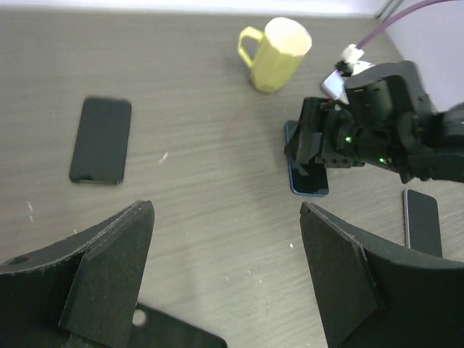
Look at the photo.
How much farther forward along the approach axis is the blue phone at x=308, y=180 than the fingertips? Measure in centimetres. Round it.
22
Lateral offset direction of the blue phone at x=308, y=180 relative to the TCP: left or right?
right
